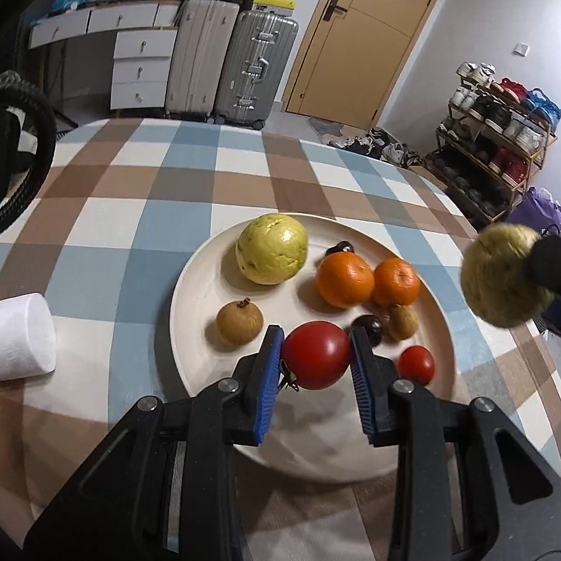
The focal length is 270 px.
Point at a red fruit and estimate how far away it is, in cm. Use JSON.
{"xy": [317, 350], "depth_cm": 11.3}
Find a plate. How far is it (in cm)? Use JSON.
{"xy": [317, 440], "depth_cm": 15.6}
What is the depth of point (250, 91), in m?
1.529
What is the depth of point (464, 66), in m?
1.458
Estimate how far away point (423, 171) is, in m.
1.853
